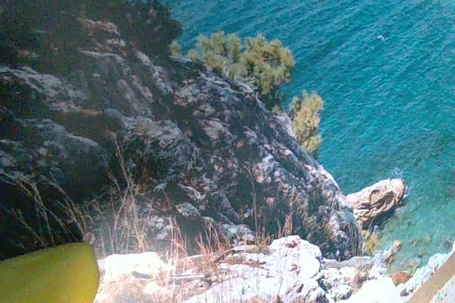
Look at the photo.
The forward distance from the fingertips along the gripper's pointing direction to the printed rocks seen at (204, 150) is 1.2 in.
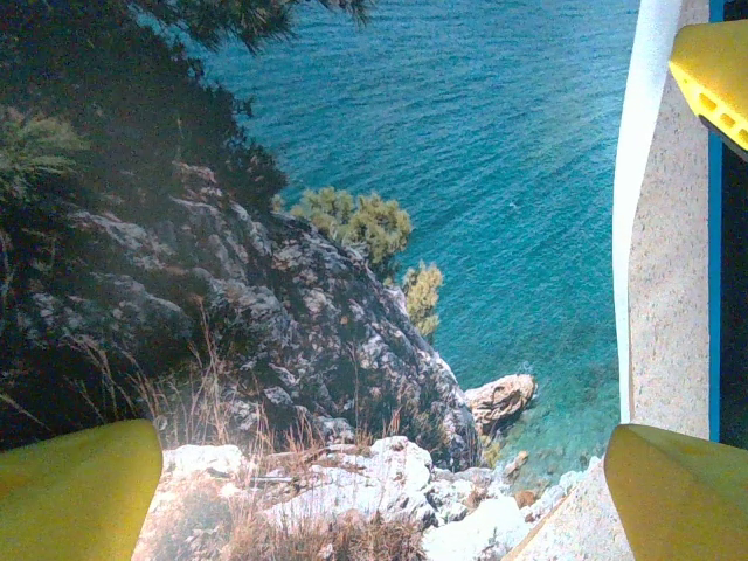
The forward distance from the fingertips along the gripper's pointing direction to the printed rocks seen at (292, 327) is 1.1 in.
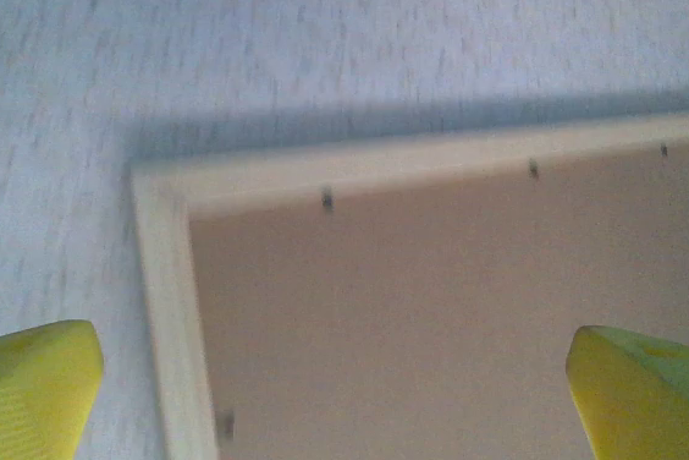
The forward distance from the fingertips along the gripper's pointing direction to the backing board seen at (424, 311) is 4.8 in.
